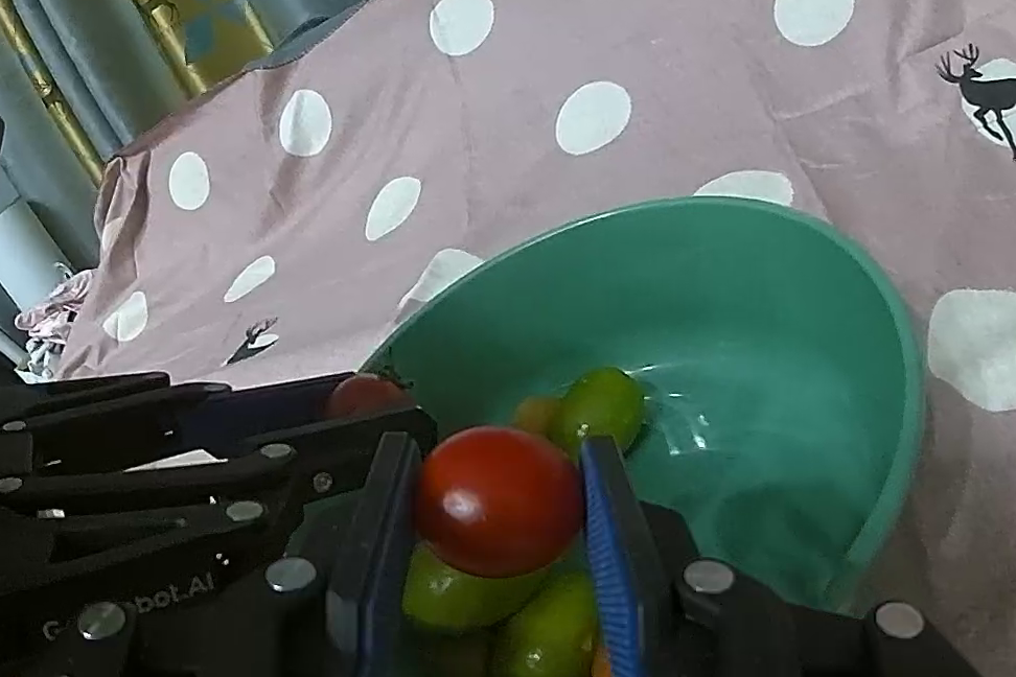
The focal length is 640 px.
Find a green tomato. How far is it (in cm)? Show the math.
Position in the image: (603, 404)
Edges: (568, 389), (633, 442)
Span in pixels = √((633 - 568)² + (442 - 389)²) = 84 px
Actual span ≈ 3.4 cm
Distance from the camera = focal length × actual span / span in pixels = 640 × 3.4 / 84 = 25.9 cm
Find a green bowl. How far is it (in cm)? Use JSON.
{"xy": [771, 348], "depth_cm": 23.4}
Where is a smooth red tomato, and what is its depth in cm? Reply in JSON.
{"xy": [499, 508], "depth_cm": 10.3}
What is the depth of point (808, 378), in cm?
21.9
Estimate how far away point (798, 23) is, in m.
0.409
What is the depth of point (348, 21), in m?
0.625
